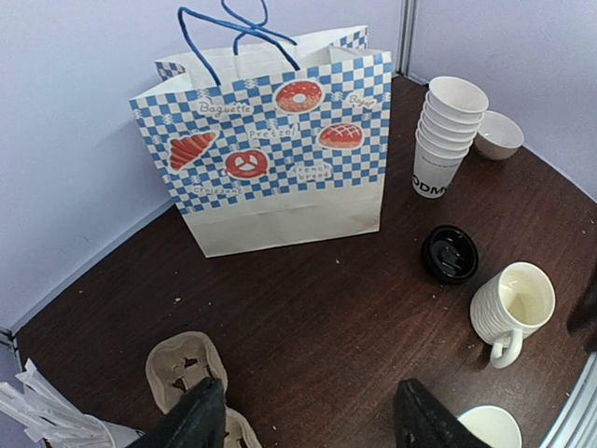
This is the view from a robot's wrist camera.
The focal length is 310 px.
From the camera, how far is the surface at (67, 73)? The camera is 30.9 centimeters from the surface at (67, 73).
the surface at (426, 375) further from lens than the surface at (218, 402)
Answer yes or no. yes
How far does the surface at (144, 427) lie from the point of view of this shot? The surface at (144, 427) sits about 34.1 centimeters away.
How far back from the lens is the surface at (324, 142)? Its depth is about 35.5 centimeters.
